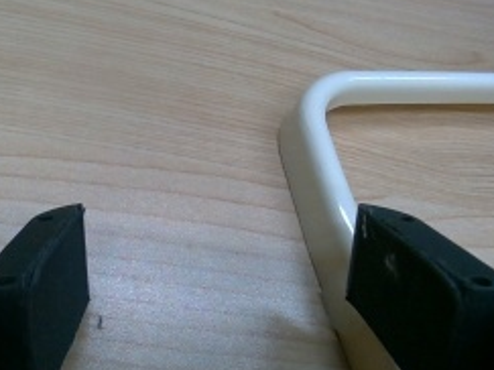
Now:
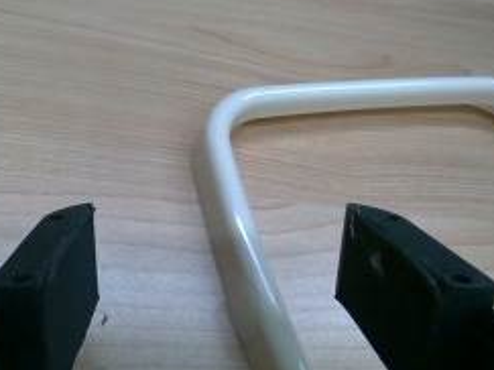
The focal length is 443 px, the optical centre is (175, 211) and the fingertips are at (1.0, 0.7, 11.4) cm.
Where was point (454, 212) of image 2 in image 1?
out of view
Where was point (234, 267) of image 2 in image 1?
[333, 256]
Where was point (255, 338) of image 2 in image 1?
[352, 334]
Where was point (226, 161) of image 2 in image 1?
[324, 143]
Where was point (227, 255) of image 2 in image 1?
[324, 243]
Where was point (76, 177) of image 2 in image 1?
[159, 152]
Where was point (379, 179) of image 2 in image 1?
[477, 179]
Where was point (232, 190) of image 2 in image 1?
[332, 173]
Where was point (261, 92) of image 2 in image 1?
[356, 76]
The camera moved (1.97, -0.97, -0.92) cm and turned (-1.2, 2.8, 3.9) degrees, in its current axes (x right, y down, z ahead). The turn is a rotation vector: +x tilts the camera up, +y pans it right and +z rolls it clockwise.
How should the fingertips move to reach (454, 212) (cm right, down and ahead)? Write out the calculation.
Same point in image 1: out of view, so can't triangulate
Depth by eye ≈ 16.6 cm
Right of the camera = (x - centre x) × depth / focal length = (454 - 175) × 16.6 / 443 = 10.5 cm
Down from the camera = (y - centre y) × depth / focal length = (212 - 211) × 16.6 / 443 = 0.0 cm
Offset = (right, down, depth) - fingertips = (10.5, 0.0, 16.6) - (1.0, 0.7, 11.4) = (9.5, -0.7, 5.2) cm
Would the fingertips close on that exact spot? no
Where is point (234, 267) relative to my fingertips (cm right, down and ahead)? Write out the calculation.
Same point in image 1: (333, 256)
Lens distortion: small
With the camera's turn undone = (333, 256) rotated by (1.2, -2.8, -3.9) degrees = (311, 236)
Shift in x = 311 - 234 = 77 px
Pixels from centre = 311 - 175 = 136 px
Depth = (focal length × move right - pixels from centre × move ahead) / shift = (443 × 1.97 - 136 × (-0.92)) / 77 = (872.71 - (-125.12)) / 77 = 997.83 / 77 = 13.0 cm
Right of the camera = (x - centre x) × depth / focal length = (234 - 175) × 13.0 / 443 = 1.7 cm
Down from the camera = (y - centre y) × depth / focal length = (267 - 211) × 13.0 / 443 = 1.6 cm
Offset = (right, down, depth) - fingertips = (1.7, 1.6, 13.0) - (1.0, 0.7, 11.4) = (0.7, 0.9, 1.6) cm
Would the fingertips close on that exact spot? maybe
